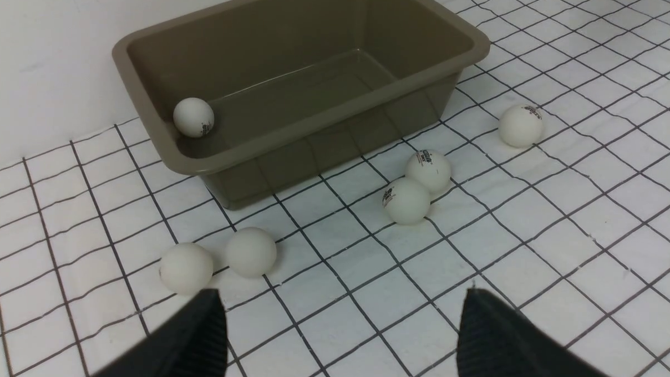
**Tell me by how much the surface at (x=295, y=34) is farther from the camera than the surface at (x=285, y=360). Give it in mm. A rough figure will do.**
Along the optical axis, the surface at (x=295, y=34) is offset behind the surface at (x=285, y=360) by 202 millimeters.

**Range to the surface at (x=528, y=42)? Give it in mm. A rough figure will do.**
Relative to the camera, the surface at (x=528, y=42) sits at a depth of 604 millimeters.

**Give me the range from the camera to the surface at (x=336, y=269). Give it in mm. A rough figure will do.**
Along the camera's viewing axis, the surface at (x=336, y=269) is 400 millimeters out.

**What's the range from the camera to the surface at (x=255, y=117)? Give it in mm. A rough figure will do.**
Measured from the camera, the surface at (x=255, y=117) is 523 millimeters away.

